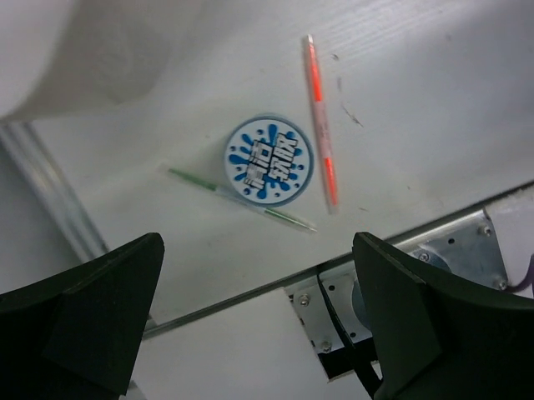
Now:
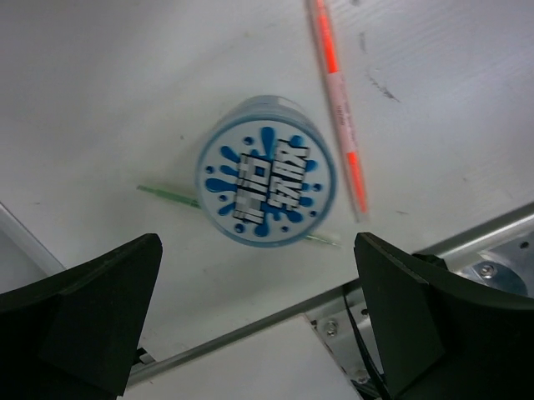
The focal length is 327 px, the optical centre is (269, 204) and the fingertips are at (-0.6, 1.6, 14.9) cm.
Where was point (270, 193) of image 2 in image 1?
[270, 168]
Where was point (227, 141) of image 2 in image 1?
[246, 130]
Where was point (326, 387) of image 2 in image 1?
[297, 359]
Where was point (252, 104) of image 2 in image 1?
[263, 114]
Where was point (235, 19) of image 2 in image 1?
[256, 60]
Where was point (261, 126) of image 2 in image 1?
[269, 123]
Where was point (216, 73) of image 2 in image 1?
[238, 94]
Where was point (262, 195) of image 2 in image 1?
[265, 169]
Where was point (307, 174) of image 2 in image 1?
[295, 157]
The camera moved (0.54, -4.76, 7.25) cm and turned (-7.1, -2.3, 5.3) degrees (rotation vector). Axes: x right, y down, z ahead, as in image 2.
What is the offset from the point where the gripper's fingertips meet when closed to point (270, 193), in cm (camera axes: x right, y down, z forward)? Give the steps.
In image 1: (270, 168)
Lens distortion: small
With the camera's turn undone = (270, 168) rotated by (7.1, 2.3, -5.3) degrees = (278, 126)
Disparity in y = 126 − 193 = -67 px
Pixels from centre = 126 − 204 = -78 px
Depth = (focal length × move down − pixels from centre × move ahead) ÷ disparity = (327 × (-4.76) − (-78) × 7.25) ÷ (-67) = (-1556.52 − (-565.5)) ÷ (-67) = -991.02 ÷ (-67) = 14.8 cm
Right of the camera = (x − centre x) × depth ÷ focal length = (270 − 269) × 14.8 ÷ 327 = 0.0 cm
Down from the camera = (y − centre y) × depth ÷ focal length = (193 − 204) × 14.8 ÷ 327 = -0.5 cm
From the fingertips = (right, down, depth) − fingertips = (0.0, -0.5, 14.8) − (-0.6, 1.6, 14.9) = (0.6, -2.1, -0.1) cm
Between the fingers? no
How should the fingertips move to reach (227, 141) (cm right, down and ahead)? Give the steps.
In image 1: (246, 130)
Lens distortion: small
With the camera's turn undone = (246, 130) rotated by (7.1, 2.3, -5.3) degrees = (250, 88)
Disparity in y = 88 − 141 = -53 px
Pixels from centre = 88 − 204 = -116 px
Depth = (focal length × move down − pixels from centre × move ahead) ÷ disparity = (327 × (-4.76) − (-116) × 7.25) ÷ (-53) = (-1556.52 − (-841)) ÷ (-53) = -715.52 ÷ (-53) = 13.5 cm
Right of the camera = (x − centre x) × depth ÷ focal length = (227 − 269) × 13.5 ÷ 327 = -1.7 cm
Down from the camera = (y − centre y) × depth ÷ focal length = (141 − 204) × 13.5 ÷ 327 = -2.6 cm
From the fingertips = (right, down, depth) − fingertips = (-1.7, -2.6, 13.5) − (-0.6, 1.6, 14.9) = (-1.1, -4.2, -1.4) cm
Between the fingers? no
